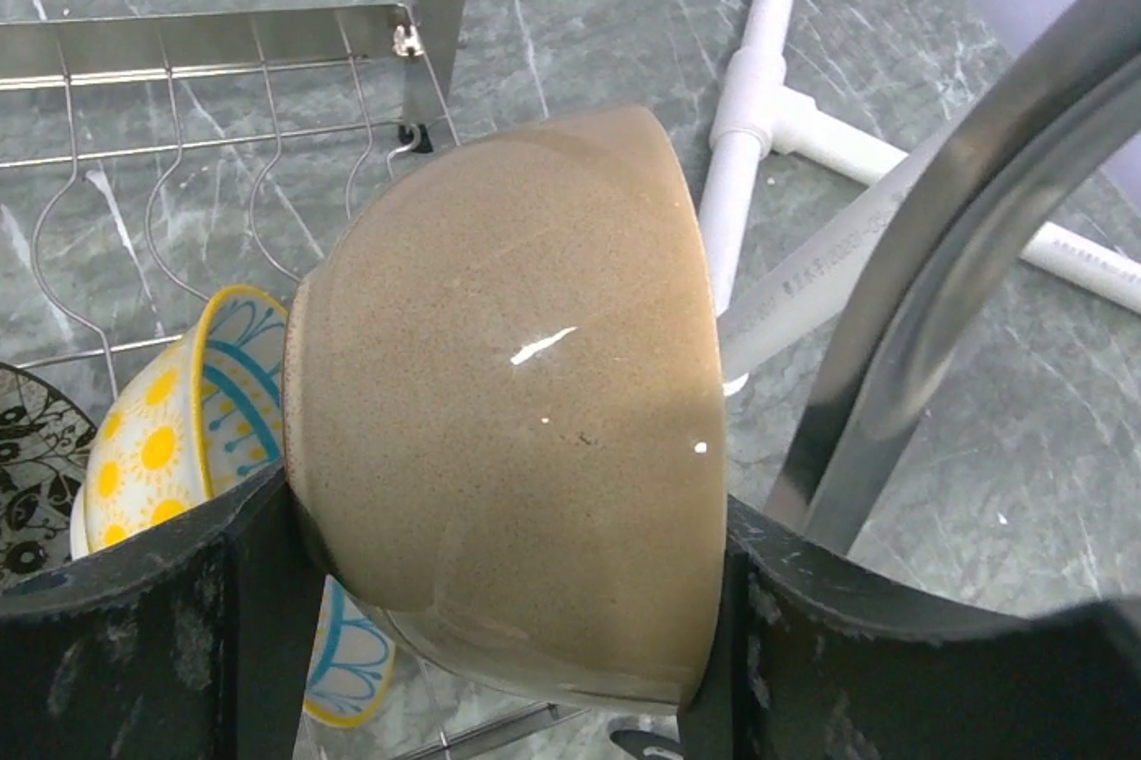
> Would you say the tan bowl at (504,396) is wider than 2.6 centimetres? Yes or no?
Yes
